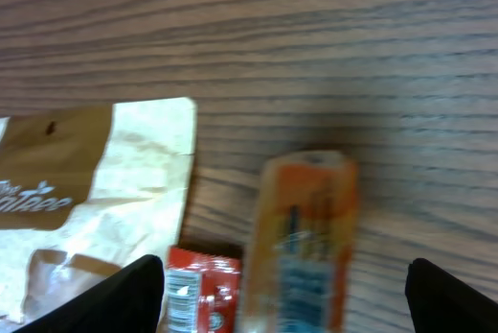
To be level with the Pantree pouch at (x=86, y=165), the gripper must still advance 5.8 centimetres.
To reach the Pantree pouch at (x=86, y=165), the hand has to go left.
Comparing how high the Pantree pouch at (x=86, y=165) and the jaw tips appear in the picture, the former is higher.
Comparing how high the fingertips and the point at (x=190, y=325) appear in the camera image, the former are higher.
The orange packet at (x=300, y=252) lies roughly 1.5 centimetres from the fingertips.
